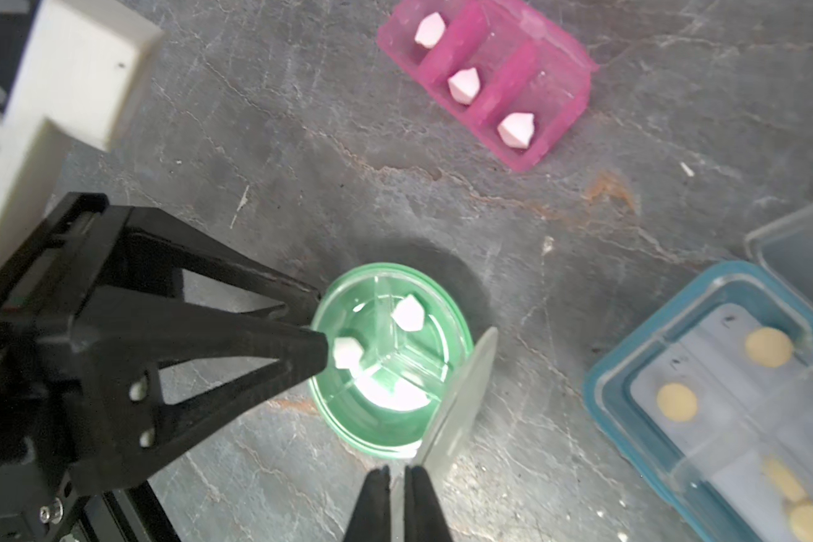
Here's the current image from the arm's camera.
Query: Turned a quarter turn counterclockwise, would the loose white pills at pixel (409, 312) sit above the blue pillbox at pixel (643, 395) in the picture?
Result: No
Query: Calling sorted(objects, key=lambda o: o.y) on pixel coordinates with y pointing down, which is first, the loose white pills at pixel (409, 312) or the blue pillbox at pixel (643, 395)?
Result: The loose white pills
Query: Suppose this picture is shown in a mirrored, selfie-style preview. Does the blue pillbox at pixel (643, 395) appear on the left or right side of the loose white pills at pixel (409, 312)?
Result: Left
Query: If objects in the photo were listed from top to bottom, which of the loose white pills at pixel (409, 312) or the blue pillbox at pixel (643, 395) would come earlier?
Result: The loose white pills
